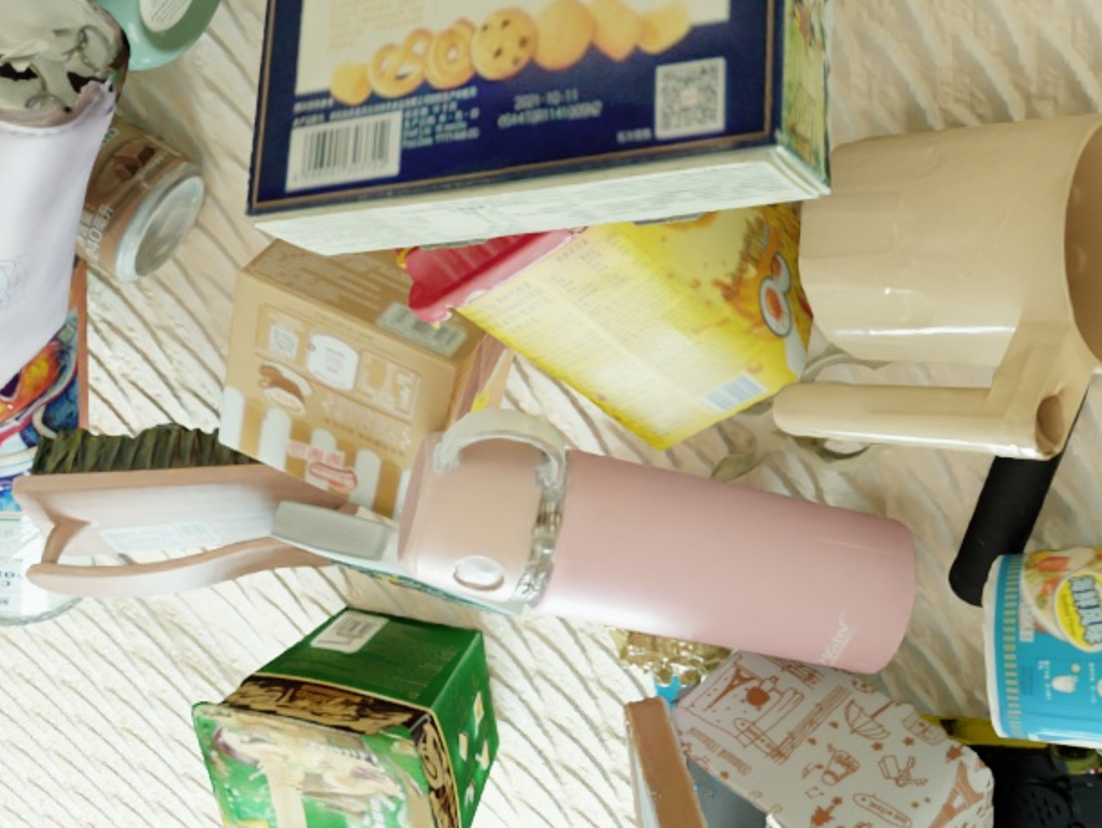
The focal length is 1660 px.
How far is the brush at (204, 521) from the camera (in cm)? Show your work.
Edge pixels: (29, 519), (342, 497)
Physical size parallel to the image plane ≈ 14.2 cm
Size in pixels = √((342 − 29)² + (519 − 497)²) = 314 px
Depth = focal length × physical size ÷ size in pixels = 1660 × 14.2 ÷ 314 = 75.1 cm
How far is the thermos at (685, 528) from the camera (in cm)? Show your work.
Edge pixels: (411, 485), (911, 616)
Physical size parallel to the image plane ≈ 20.3 cm
Size in pixels = √((911 − 411)² + (616 − 485)²) = 517 px
Depth = focal length × physical size ÷ size in pixels = 1660 × 20.3 ÷ 517 = 65.2 cm
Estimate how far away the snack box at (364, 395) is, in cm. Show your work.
Edge pixels: (237, 281), (499, 403)
Physical size parallel to the image plane ≈ 11.9 cm
Size in pixels = √((499 − 237)² + (403 − 281)²) = 289 px
Depth = focal length × physical size ÷ size in pixels = 1660 × 11.9 ÷ 289 = 68.4 cm
